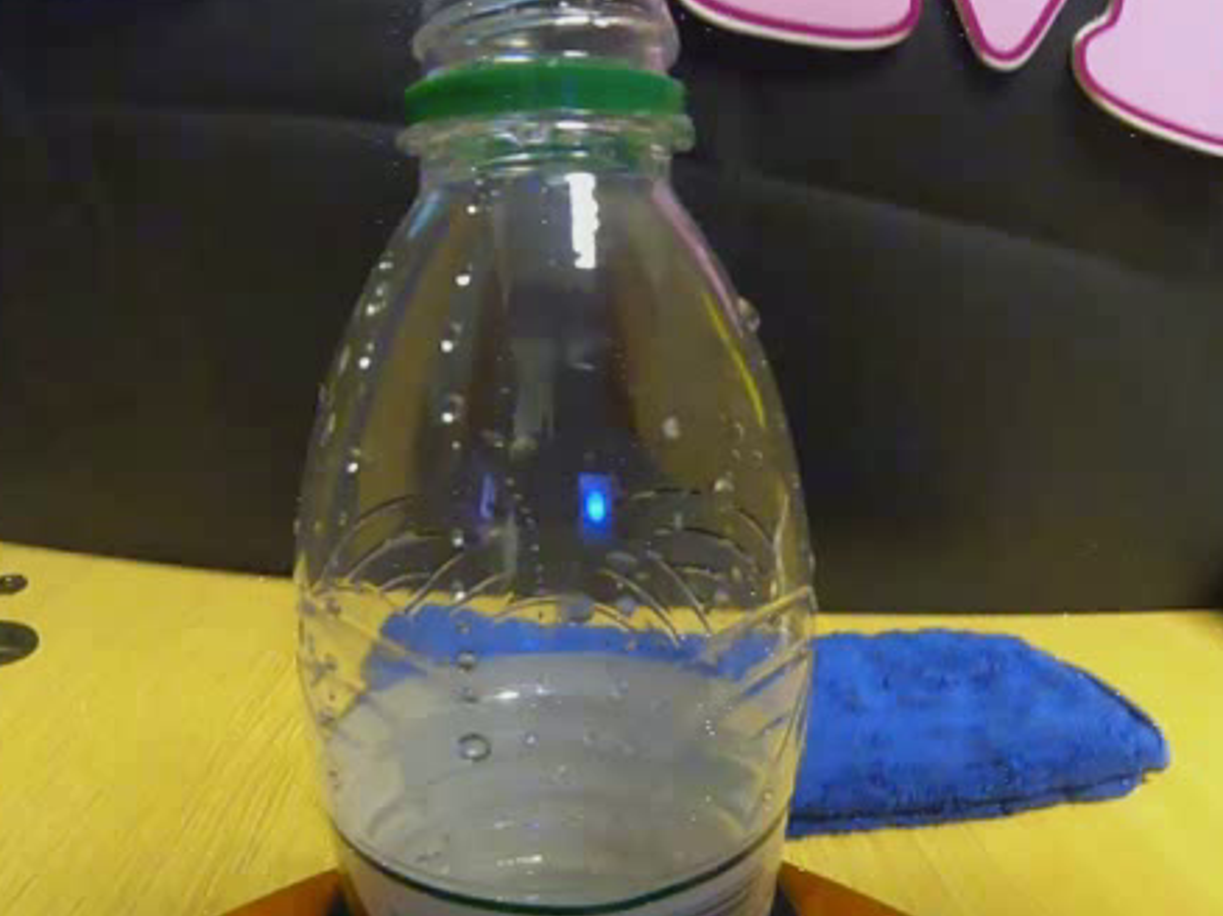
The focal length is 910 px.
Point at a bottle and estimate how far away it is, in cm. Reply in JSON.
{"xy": [557, 537], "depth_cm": 8.2}
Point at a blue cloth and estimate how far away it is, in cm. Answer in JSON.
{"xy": [967, 724], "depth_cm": 30.0}
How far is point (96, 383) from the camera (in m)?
0.379
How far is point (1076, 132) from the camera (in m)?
0.353
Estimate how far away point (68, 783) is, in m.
0.269
